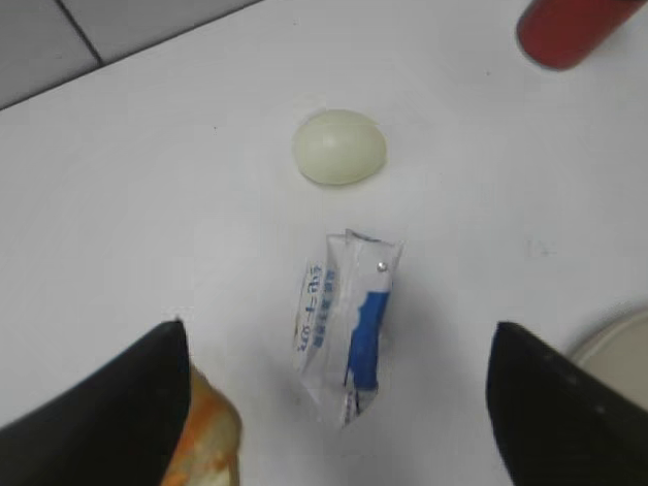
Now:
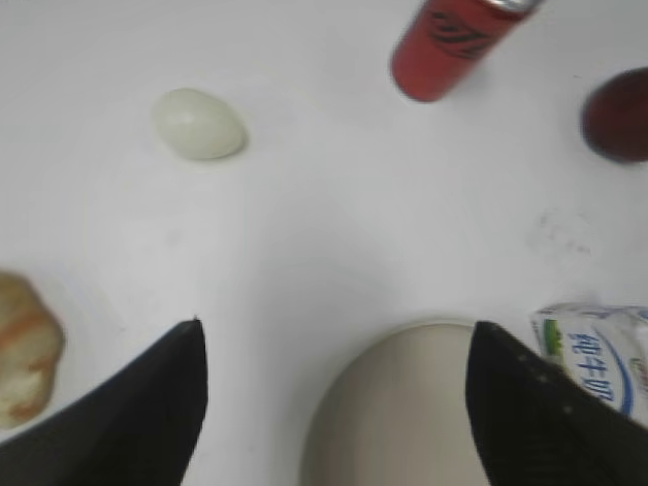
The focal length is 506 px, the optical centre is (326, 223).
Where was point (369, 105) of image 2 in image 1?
[505, 88]
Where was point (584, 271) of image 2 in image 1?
out of view
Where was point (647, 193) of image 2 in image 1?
out of view
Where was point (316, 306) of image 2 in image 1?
hidden
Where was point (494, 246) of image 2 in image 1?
out of view
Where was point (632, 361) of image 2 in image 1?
out of view
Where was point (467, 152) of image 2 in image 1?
[630, 114]
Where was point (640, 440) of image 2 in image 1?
on the gripper
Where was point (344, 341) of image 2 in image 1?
hidden
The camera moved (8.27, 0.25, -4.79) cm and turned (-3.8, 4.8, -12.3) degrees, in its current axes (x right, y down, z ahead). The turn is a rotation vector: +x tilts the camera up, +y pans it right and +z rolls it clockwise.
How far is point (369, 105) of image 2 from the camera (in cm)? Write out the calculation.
In image 1: (505, 88)
Lens distortion: small
Corrected for the turn = (505, 88) rotated by (3.8, -4.8, 12.3) degrees = (489, 93)
Shift in x = 489 - 369 = 120 px
Pixels from centre = 489 - 326 = 163 px
Depth = (focal length * move right - pixels from centre * move ahead) / shift = (506 * 8.27 - 163 * (-4.79)) / 120 = (4184.62 - (-780.77)) / 120 = 4965.39 / 120 = 41.4 cm
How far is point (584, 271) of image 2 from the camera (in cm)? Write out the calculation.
In image 1: out of view, so can't triangulate
Depth ≈ 43.3 cm
